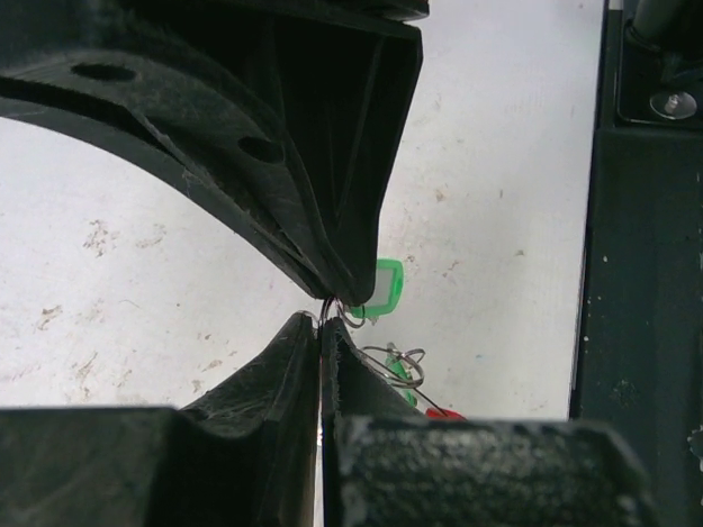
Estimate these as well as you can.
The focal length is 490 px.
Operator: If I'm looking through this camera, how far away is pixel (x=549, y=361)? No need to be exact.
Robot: Close to 284 millimeters.
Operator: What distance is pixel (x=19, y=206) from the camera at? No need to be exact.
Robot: It's about 407 millimeters away.
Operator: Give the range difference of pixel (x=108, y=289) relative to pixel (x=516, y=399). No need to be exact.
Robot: By about 74 millimeters.
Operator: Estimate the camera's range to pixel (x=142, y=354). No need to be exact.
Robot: 319 millimeters or so.
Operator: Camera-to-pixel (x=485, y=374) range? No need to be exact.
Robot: 284 millimeters or so.
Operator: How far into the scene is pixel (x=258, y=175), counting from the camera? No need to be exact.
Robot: 100 millimeters, roughly.
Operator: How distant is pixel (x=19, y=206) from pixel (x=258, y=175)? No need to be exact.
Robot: The distance is about 407 millimeters.
